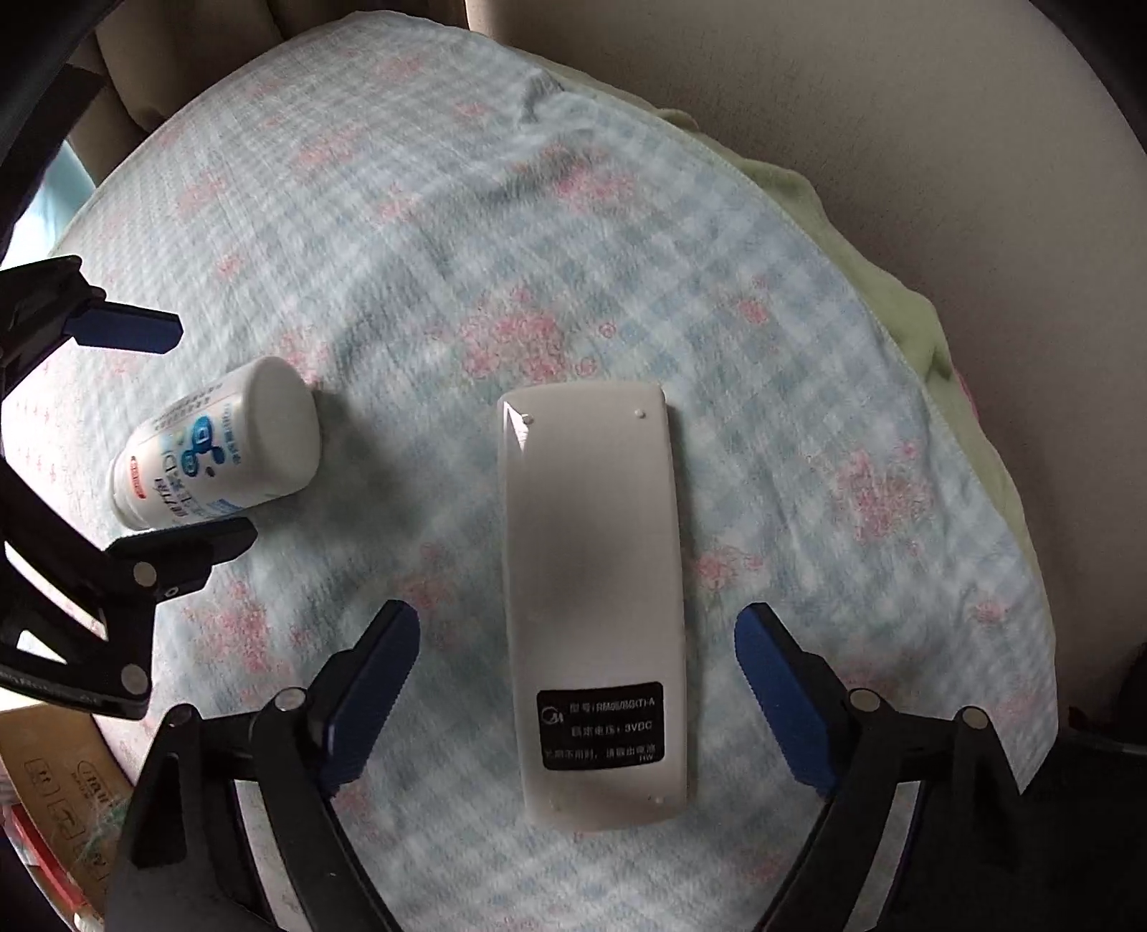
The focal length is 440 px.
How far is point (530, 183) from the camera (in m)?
0.18
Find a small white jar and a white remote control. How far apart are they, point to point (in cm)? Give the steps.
Small white jar: at (236, 444), depth ≈ 11.8 cm
White remote control: at (595, 606), depth ≈ 14.6 cm
Gap in the image plane ≈ 13.6 cm
Depth gap = 14.6 - 11.8 = 2.8 cm
Total distance = √(gap in the image plane² + depth gap²) = √(13.6² + 2.8²) = 13.9 cm
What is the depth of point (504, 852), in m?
0.14
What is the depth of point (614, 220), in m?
0.19
